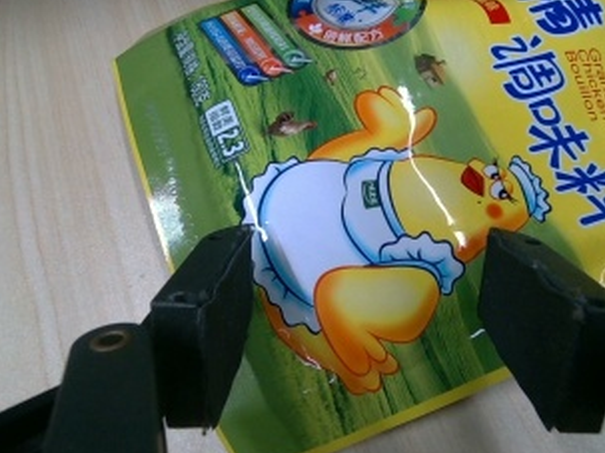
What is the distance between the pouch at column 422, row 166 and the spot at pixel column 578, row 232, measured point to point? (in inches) 1.7in
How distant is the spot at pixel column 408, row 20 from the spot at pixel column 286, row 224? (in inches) 2.9in
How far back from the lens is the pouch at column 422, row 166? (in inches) 4.3in
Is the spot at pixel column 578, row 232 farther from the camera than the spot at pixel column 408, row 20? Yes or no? no
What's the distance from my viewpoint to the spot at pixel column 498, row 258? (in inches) 3.2in
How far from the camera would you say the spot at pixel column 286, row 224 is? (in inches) 4.3in
